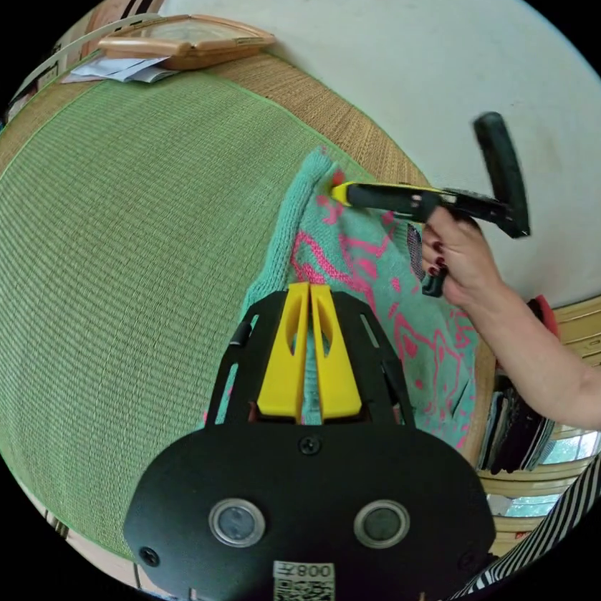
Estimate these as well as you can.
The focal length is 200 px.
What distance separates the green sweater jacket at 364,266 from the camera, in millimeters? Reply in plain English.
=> The camera is 256 millimetres from the green sweater jacket at 364,266.
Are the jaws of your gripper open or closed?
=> Closed, or very nearly
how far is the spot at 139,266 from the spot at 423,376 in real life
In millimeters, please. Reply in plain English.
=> 400 millimetres
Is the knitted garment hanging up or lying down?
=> It is lying down on the mat.
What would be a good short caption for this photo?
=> Two grippers over a knitted garment
